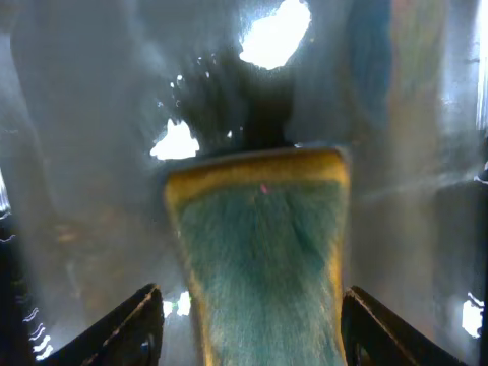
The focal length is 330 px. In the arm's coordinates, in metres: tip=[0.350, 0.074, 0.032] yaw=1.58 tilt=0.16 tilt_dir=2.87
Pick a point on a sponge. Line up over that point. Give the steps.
Sponge: at (259, 253)
Where the gripper would land: (247, 254)
Offset right in the image ≈ 0.005 m
Offset up in the image ≈ 0.001 m
Image right, in the arm's axes = (cos(yaw), sin(yaw)) = (cos(1.58), sin(1.58)) = (-0.009, 1.000)
Image up, in the arm's axes = (-sin(yaw), cos(yaw)) = (-1.000, -0.009)
Move = offset right × image right + offset up × image up = 0.005 × (-0.009, 1.000) + 0.001 × (-1.000, -0.009) = (-0.001, 0.005) m
Target = tip + move = (0.350, 0.074) + (-0.001, 0.005) = (0.349, 0.079) m
Length of the move = √((-0.001)² + 0.005²) = 0.005 m
Lined up before the move (within 0.02 m)? 0.005 < 0.02, so yes
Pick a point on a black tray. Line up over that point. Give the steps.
Black tray: at (81, 153)
Where the gripper would land: (247, 254)
Offset right in the image ≈ -0.057 m
Offset up in the image ≈ 0.039 m
Image right, in the arm's axes = (cos(yaw), sin(yaw)) = (cos(1.58), sin(1.58)) = (-0.009, 1.000)
Image up, in the arm's axes = (-sin(yaw), cos(yaw)) = (-1.000, -0.009)
Move = offset right × image right + offset up × image up = -0.057 × (-0.009, 1.000) + 0.039 × (-1.000, -0.009) = (-0.038, -0.057) m
Target = tip + move = (0.350, 0.074) + (-0.038, -0.057) = (0.312, 0.017) m
Length of the move = √((-0.038)² + (-0.057)²) = 0.069 m
Lined up before the move (within 0.02 m)? 0.069 ≥ 0.02, so no
